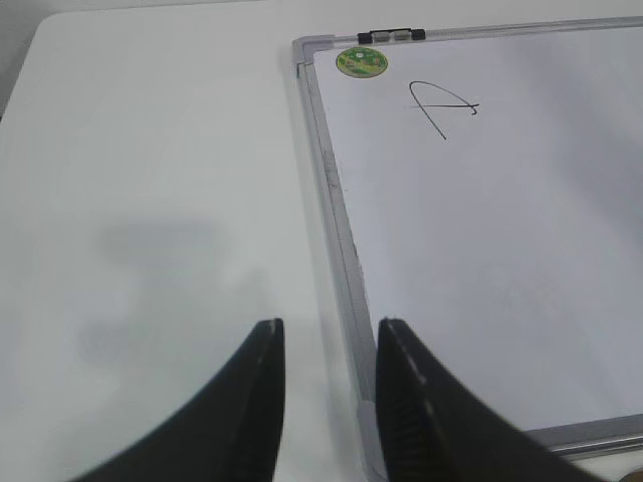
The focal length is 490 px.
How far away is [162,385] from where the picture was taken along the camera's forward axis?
313 mm

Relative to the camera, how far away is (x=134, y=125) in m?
0.457

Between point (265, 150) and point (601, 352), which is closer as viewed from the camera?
point (601, 352)

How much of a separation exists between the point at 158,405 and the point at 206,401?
9.97 inches

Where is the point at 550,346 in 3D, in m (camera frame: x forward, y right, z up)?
(0.334, 0.153, -0.082)

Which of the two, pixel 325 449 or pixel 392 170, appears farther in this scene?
pixel 392 170

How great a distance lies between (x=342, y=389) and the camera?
0.314m

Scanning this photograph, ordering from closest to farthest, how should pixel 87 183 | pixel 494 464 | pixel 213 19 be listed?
pixel 494 464, pixel 87 183, pixel 213 19

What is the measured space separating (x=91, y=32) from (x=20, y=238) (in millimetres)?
276

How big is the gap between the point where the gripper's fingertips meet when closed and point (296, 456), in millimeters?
198

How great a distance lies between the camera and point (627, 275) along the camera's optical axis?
0.370 m

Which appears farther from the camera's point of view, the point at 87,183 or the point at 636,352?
the point at 87,183

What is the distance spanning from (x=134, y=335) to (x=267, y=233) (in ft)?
0.394

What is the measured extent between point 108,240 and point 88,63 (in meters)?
0.232

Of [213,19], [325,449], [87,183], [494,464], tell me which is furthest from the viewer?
[213,19]

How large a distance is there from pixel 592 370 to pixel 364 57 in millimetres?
363

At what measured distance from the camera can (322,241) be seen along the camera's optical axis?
384 mm

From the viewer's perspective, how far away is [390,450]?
0.101 m

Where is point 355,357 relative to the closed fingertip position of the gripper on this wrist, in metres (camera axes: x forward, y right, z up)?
(0.202, 0.019, -0.052)

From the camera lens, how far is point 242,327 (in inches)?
13.31

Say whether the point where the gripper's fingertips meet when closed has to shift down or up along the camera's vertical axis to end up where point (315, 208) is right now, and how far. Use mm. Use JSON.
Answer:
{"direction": "up", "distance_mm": 49}

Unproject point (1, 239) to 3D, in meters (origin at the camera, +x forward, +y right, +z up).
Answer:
(0.376, -0.241, -0.011)

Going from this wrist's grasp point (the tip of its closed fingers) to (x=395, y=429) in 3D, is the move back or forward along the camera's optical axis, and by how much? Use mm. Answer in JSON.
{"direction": "back", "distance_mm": 23}

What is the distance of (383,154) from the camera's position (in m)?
0.441

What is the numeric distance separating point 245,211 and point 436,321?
171 mm

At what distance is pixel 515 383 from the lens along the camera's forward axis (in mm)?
318

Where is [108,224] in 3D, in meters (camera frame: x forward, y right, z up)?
(0.388, -0.167, 0.000)
